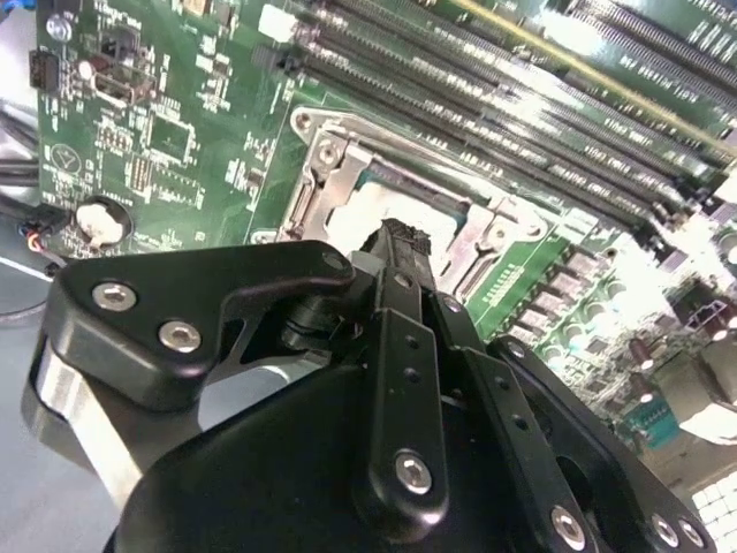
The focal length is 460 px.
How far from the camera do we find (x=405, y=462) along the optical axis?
0.063 metres

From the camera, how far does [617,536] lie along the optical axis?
3.14 inches

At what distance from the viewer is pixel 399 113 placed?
15.4cm

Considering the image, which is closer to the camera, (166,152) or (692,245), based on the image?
(692,245)

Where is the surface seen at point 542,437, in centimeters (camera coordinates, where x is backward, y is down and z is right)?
(-8.2, 3.0, 3.2)

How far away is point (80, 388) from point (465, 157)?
0.437 ft

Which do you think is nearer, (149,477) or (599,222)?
(149,477)

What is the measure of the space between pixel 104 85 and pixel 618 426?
267 mm

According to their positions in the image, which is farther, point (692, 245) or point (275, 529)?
point (692, 245)

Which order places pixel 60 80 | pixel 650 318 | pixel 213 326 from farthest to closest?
pixel 650 318 → pixel 60 80 → pixel 213 326

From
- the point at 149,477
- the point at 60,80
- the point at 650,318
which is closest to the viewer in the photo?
the point at 149,477

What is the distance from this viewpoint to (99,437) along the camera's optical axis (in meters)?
0.066

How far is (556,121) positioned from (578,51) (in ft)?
0.070

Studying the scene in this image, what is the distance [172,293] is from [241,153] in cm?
10.8

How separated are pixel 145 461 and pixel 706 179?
17.6 centimetres

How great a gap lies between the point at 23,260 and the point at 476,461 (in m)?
0.227

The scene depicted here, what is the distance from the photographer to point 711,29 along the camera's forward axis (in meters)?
0.130

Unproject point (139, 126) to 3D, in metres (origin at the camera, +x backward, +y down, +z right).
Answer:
(-0.171, -0.056, -0.085)

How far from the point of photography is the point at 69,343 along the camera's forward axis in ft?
0.217

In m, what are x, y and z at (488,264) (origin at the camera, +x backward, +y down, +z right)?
(-0.180, -0.004, 0.048)

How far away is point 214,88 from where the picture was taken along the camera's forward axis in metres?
0.159

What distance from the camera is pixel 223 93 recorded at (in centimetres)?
16.0

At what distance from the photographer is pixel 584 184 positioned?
159 millimetres
